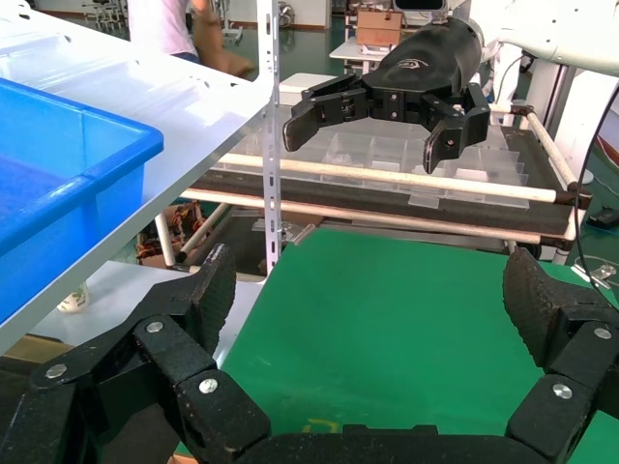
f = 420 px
Question: At which pixel can you see the green mat, and how far away, in centimeters?
Answer: x=393, y=328, 62 centimetres

